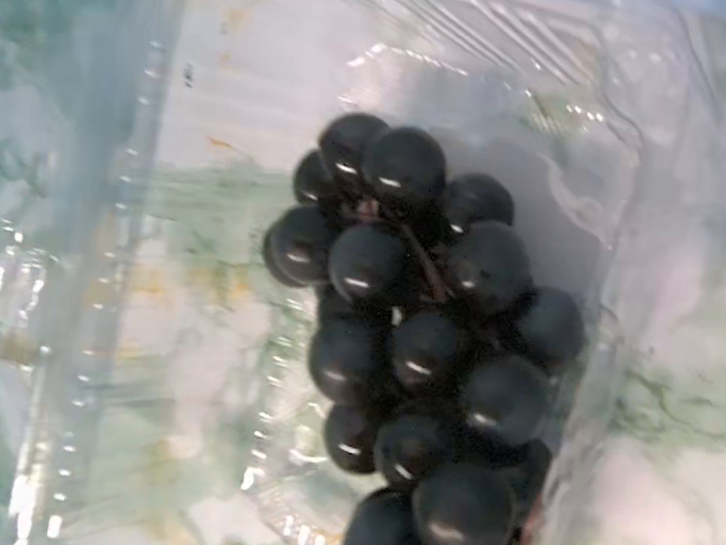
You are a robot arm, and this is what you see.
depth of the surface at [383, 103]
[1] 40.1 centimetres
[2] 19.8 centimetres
2
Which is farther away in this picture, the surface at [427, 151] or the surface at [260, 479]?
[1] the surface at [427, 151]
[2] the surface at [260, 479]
2
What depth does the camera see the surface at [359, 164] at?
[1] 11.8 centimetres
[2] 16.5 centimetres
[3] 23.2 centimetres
2
